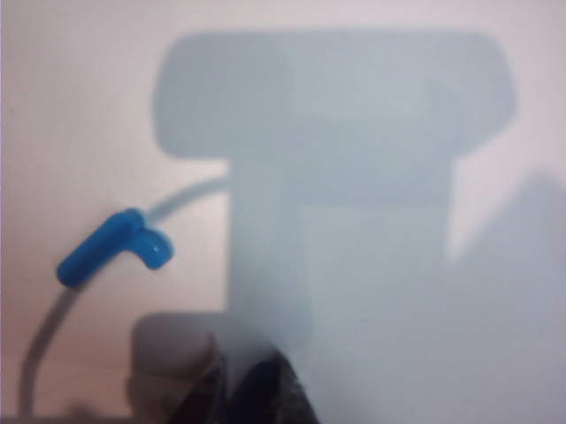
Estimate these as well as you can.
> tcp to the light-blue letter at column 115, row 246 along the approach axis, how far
approximately 0.012 m
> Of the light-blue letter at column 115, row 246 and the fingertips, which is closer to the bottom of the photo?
the fingertips
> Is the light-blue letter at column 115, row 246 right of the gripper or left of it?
left
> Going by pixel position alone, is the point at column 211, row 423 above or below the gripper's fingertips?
below
